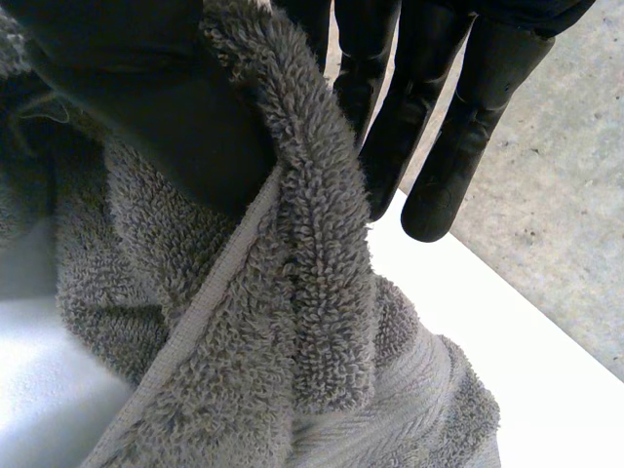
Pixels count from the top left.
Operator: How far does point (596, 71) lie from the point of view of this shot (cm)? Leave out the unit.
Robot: 48.6
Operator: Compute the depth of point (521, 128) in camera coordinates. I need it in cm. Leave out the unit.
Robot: 53.9
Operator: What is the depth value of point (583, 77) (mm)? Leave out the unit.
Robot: 493
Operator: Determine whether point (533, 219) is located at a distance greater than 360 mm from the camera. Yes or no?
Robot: Yes
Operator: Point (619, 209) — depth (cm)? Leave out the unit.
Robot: 49.1
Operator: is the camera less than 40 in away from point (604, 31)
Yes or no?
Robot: Yes
